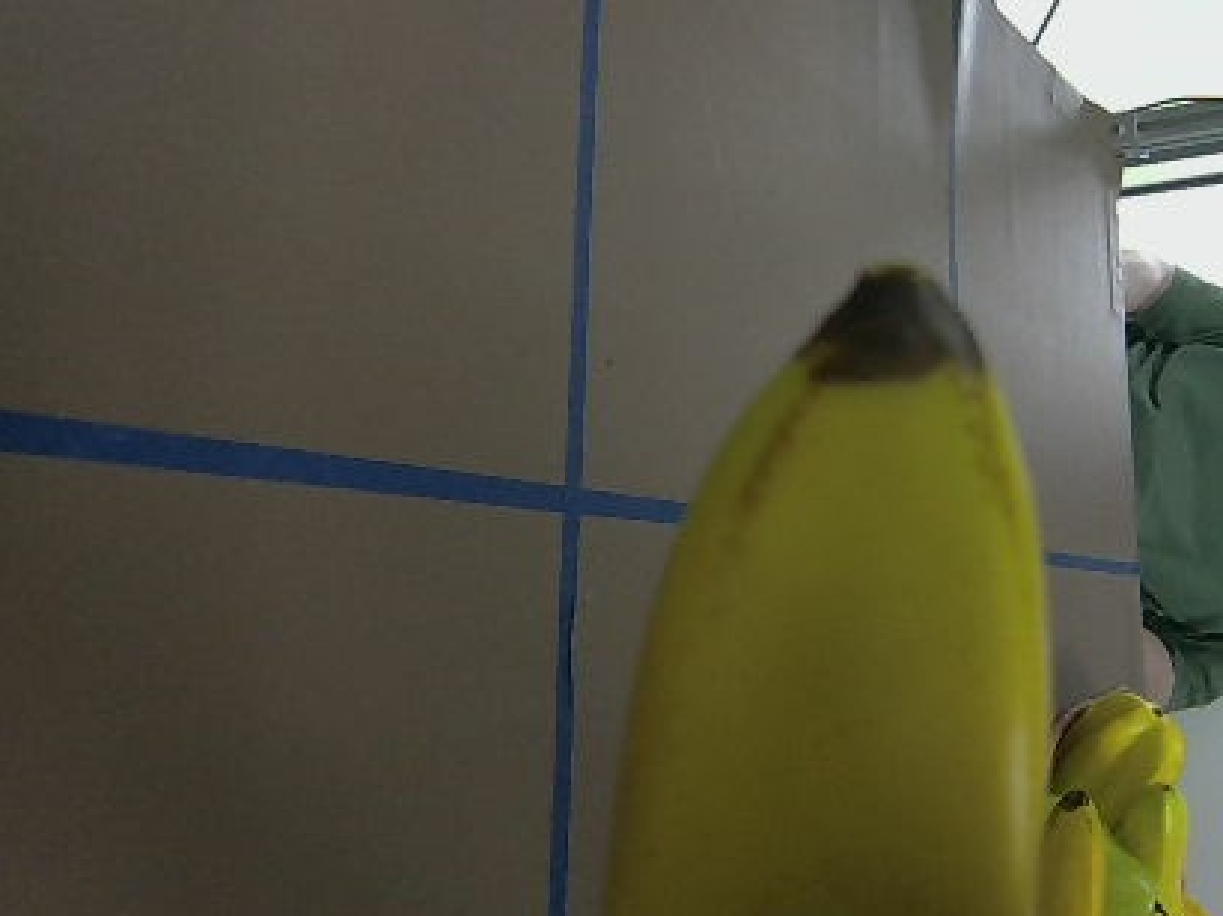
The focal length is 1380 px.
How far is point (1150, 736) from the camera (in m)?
0.847
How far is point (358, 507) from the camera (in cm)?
44.0
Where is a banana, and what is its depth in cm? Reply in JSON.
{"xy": [831, 804], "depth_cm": 10.9}
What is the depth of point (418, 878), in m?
0.444
